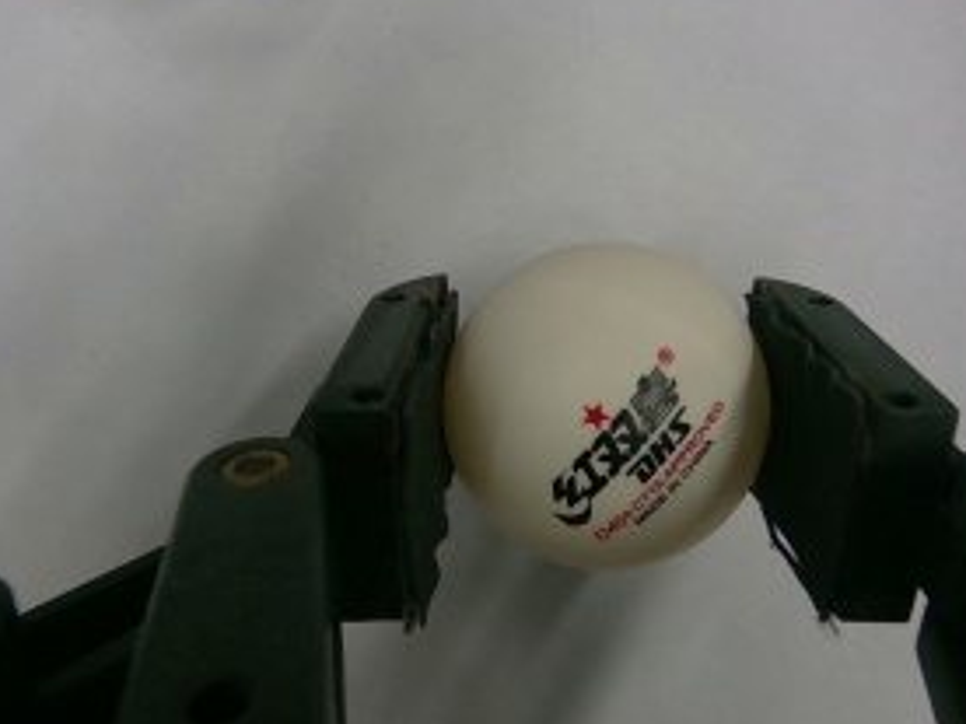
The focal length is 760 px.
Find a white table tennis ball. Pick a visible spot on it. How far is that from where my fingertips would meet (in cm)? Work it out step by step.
Where the fingertips would meet: at (593, 365), depth ≈ 11.4 cm
White table tennis ball: at (607, 393), depth ≈ 6.8 cm
Ahead = object depth − fingertip depth = 6.8 − 11.4 = -4.6 cm
Right of the fingertips ≈ -0.3 cm
Down from the fingertips ≈ -0.1 cm
Straight-line distance = √(ahead² + right² + down²) = √((-4.6)² + (-0.3)² + (-0.1)²) = 4.6 cm
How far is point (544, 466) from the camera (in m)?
0.07
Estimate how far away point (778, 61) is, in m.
0.14
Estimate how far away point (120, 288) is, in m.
0.12
